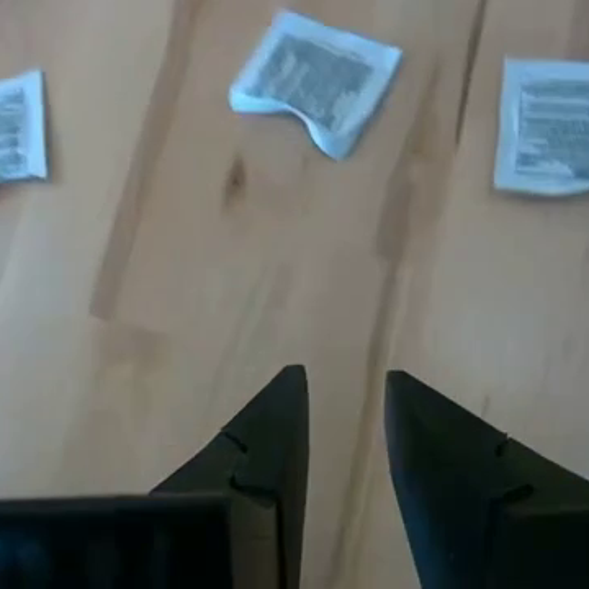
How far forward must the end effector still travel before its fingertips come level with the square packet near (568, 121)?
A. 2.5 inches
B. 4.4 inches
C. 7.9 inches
B. 4.4 inches
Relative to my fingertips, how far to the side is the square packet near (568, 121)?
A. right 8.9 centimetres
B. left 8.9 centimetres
A. right 8.9 centimetres
